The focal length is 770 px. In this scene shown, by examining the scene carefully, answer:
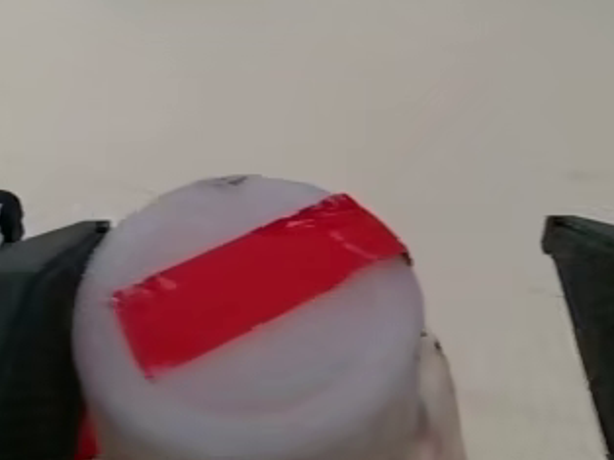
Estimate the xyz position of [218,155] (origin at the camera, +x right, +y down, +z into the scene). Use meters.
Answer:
(-0.045, -0.038, 0.392)

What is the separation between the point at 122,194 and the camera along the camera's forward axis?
1.218 feet

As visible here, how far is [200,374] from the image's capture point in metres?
0.08

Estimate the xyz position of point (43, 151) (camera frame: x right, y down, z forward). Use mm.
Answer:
(-137, -41, 392)

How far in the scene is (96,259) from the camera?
8.9 cm

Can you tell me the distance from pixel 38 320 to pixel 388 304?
3.8 cm

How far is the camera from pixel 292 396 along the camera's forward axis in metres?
0.08

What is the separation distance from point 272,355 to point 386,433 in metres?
0.02

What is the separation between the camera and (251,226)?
0.09 meters

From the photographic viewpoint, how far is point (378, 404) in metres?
0.08

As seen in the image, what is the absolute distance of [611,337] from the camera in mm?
89

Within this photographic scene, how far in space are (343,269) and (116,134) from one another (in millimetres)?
335

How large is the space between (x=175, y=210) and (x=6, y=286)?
0.98 inches

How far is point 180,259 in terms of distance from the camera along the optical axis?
0.292 feet

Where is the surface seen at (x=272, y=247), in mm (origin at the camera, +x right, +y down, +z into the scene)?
(-4, 2, 91)

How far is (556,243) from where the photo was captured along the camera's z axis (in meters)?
0.10

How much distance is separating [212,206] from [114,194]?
28.7cm
